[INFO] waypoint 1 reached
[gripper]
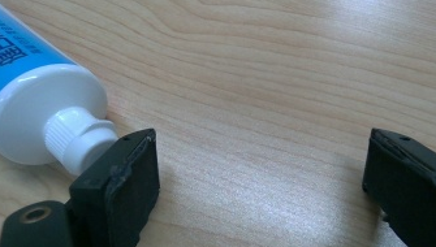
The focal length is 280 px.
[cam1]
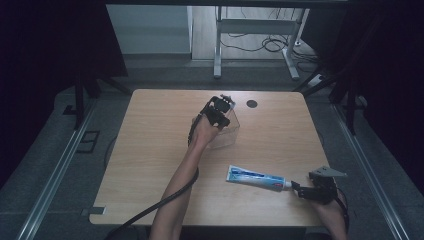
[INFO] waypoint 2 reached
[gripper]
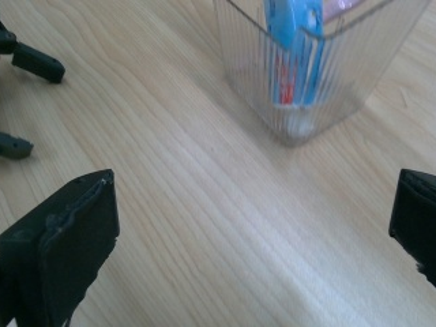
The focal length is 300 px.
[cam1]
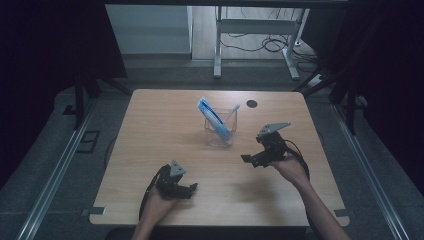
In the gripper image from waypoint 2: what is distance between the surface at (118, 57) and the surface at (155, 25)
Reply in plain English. About 57 mm.
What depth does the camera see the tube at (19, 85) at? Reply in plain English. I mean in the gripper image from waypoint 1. I'd estimate 86 mm.
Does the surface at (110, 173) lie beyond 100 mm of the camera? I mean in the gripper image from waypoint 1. no
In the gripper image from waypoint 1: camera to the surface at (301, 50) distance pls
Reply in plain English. About 136 mm.
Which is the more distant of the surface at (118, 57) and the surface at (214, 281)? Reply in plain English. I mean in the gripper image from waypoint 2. The more distant is the surface at (118, 57).
